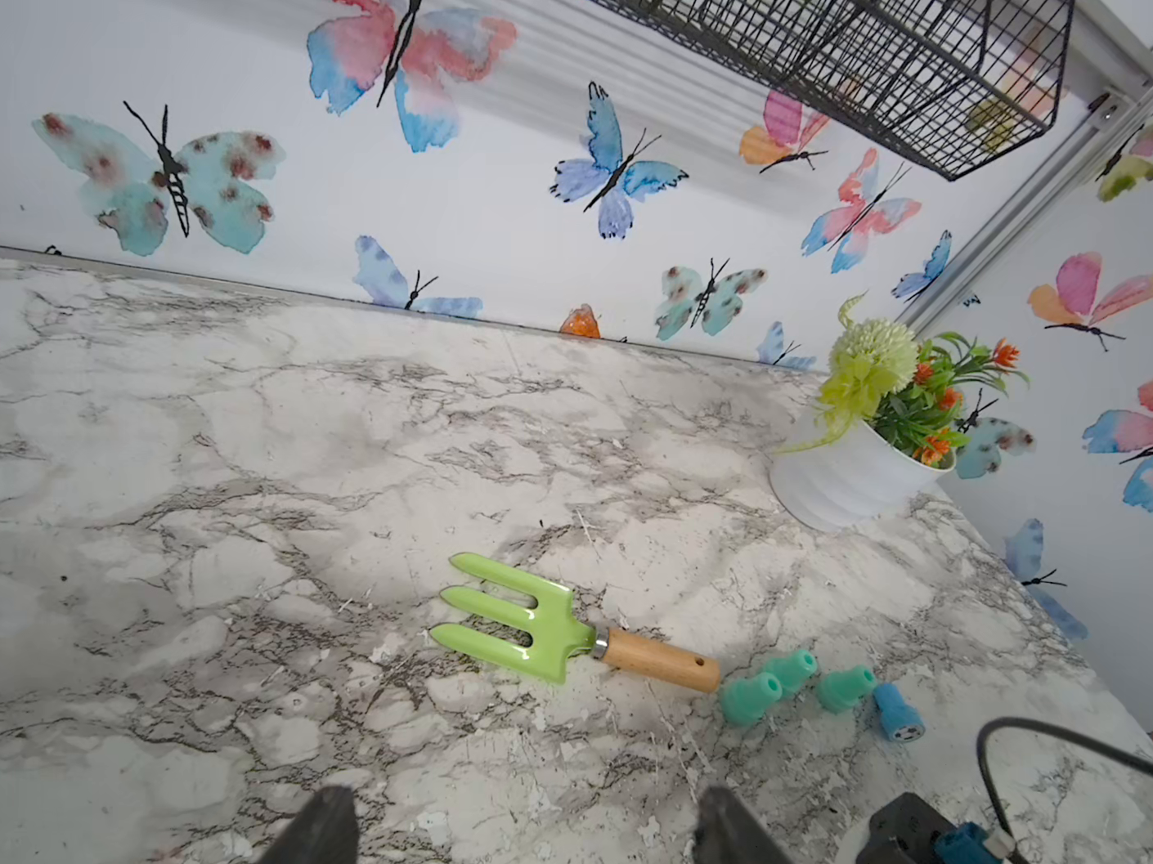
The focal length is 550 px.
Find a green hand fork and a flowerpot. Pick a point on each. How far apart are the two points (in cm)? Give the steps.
Green hand fork: at (563, 637), depth ≈ 36.0 cm
Flowerpot: at (841, 481), depth ≈ 50.3 cm
Difference across the image ≈ 28.3 cm
Depth difference = 50.3 - 36.0 = 14.3 cm
Distance = √(difference across the image² + depth difference²) = √(28.3² + 14.3²) = 31.7 cm
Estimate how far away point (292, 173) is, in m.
0.43
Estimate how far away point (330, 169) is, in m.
0.43
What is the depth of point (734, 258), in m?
0.64
